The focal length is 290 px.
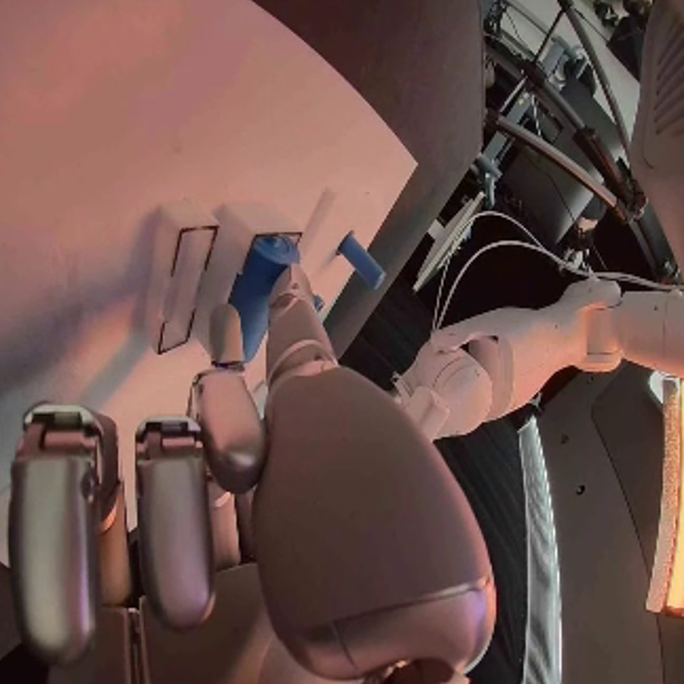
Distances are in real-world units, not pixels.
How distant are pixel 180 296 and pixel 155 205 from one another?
0.04 meters

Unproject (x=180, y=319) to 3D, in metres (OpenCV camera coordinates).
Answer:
(-0.075, -0.010, 0.119)

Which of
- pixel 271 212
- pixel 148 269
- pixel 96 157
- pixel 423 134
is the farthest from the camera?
pixel 423 134

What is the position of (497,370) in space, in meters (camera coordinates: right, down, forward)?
(0.210, 0.025, 0.359)

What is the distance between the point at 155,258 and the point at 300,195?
9.4 cm

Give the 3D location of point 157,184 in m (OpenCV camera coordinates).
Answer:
(-0.063, -0.048, 0.082)

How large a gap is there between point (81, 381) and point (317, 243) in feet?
0.56

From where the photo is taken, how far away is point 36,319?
0.06 meters

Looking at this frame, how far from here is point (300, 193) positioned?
163 mm

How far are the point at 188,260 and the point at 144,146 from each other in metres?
0.04

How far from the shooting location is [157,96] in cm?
6.4

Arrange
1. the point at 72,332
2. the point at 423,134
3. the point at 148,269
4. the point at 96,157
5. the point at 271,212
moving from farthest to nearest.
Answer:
1. the point at 423,134
2. the point at 271,212
3. the point at 148,269
4. the point at 72,332
5. the point at 96,157

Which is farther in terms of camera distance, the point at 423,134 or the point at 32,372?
the point at 423,134

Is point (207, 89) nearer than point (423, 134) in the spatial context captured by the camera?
Yes

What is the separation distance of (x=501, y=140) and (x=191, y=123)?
56.14 inches

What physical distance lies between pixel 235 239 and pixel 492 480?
2099 mm

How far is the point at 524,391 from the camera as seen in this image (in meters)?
0.36

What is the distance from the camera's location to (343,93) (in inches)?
5.48

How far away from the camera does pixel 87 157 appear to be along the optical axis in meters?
0.06

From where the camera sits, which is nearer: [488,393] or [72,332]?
[72,332]

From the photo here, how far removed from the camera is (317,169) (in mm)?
163

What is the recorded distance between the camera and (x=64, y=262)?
0.06 metres

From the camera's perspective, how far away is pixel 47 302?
0.204 feet
